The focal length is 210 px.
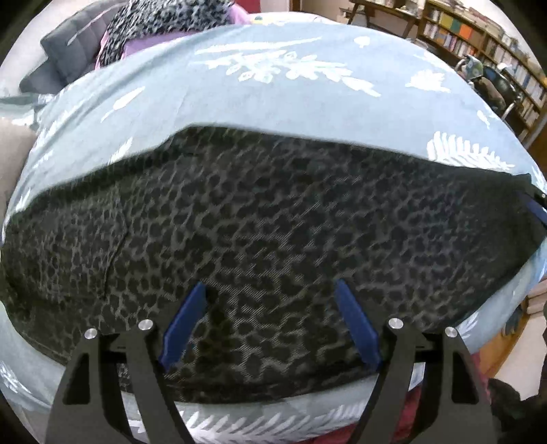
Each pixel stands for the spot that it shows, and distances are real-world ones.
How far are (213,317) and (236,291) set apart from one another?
22mm

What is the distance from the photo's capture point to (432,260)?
0.395 feet

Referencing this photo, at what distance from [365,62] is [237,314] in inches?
19.01

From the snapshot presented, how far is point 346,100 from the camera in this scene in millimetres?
230

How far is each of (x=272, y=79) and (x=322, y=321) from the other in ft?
1.009

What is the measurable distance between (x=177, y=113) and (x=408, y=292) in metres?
0.299

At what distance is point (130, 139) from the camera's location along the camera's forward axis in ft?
0.663

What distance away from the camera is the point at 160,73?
29.5 cm

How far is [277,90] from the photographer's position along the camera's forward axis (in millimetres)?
239

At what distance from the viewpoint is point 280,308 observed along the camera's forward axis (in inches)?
4.61

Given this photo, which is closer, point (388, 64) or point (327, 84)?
point (327, 84)

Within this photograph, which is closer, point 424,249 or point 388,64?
point 424,249

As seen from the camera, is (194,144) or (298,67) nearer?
(194,144)

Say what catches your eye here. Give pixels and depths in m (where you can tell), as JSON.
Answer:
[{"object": "dark cushion", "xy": [65, 55]}, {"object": "pale blue cloth", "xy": [273, 102], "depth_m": 0.225}, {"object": "pants", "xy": [259, 225]}]

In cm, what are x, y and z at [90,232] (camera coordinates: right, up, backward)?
(-16.7, -0.7, -14.1)

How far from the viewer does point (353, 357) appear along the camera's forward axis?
0.101 meters

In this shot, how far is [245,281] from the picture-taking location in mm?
125

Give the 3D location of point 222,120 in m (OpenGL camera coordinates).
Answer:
(-0.054, 0.115, -0.208)
